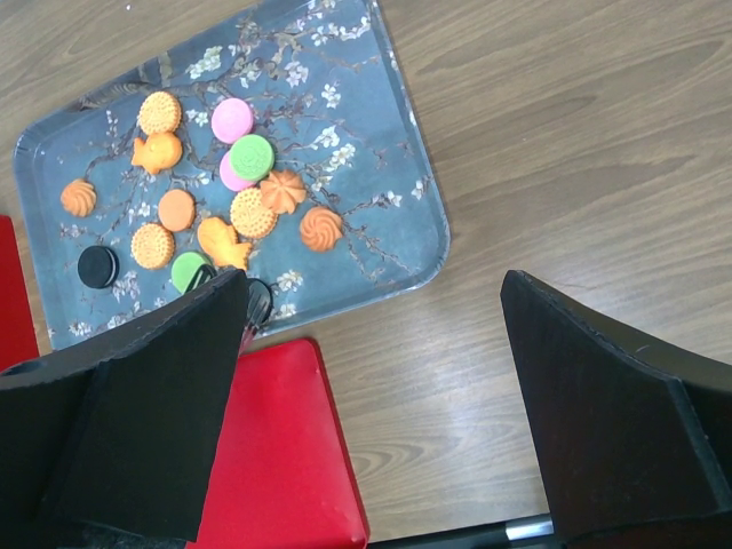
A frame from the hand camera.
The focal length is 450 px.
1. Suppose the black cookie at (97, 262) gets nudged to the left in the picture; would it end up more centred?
no
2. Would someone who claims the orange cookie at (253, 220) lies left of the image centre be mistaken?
no
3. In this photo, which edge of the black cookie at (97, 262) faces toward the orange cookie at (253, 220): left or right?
right
